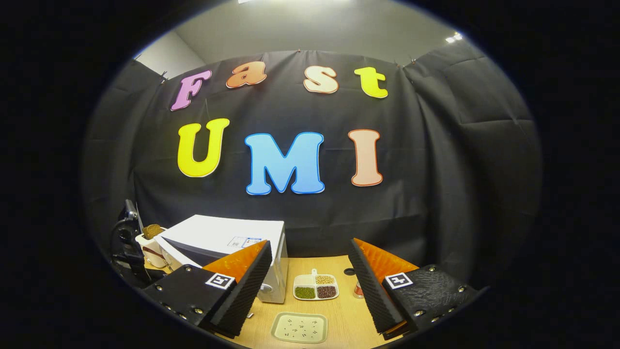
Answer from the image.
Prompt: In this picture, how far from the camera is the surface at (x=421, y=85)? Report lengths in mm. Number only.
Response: 587

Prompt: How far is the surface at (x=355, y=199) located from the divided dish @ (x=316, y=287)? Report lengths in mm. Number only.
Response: 440

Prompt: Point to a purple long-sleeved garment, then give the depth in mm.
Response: Not in frame.

